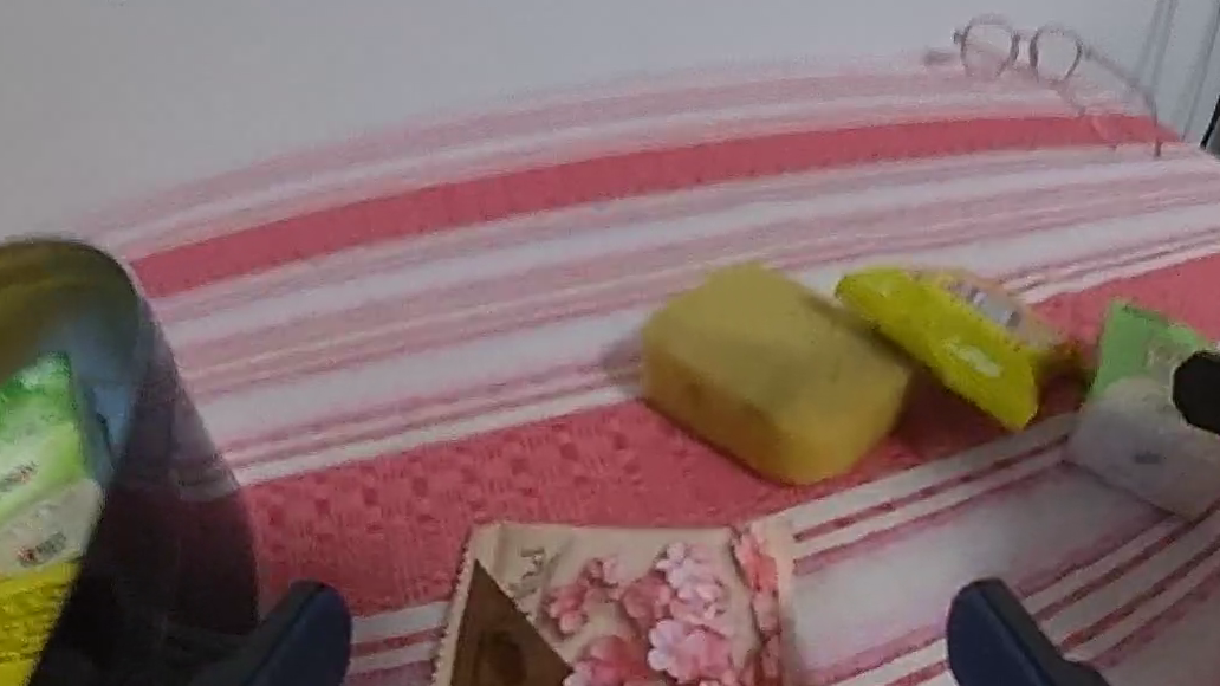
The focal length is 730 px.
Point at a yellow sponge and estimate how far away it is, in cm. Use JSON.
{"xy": [748, 358], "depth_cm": 19.3}
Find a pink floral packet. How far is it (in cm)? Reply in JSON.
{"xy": [591, 626], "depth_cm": 13.8}
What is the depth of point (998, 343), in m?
0.173
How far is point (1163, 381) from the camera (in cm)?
17.4
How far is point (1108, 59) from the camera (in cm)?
56.5
